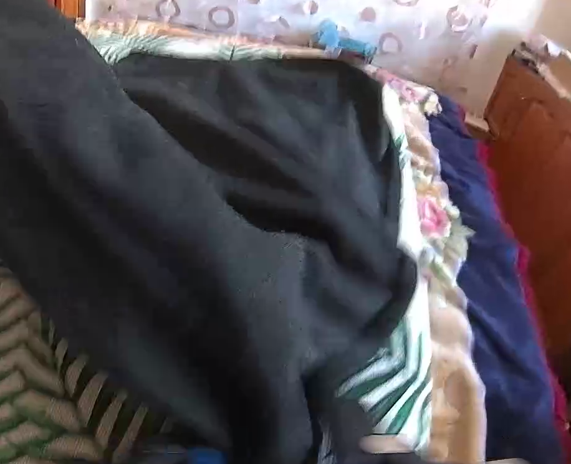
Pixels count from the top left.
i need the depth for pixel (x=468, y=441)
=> 1.1 ft.
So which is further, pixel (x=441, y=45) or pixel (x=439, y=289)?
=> Pixel (x=441, y=45).
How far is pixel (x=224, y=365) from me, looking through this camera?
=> 0.3 ft.
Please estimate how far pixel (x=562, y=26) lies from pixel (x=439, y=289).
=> 6.4 ft.
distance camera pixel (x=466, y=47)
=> 5.5 ft.
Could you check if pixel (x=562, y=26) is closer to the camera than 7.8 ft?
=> Yes.
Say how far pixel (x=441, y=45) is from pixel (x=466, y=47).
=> 0.4 ft.
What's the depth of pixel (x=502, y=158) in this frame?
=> 5.2 ft.
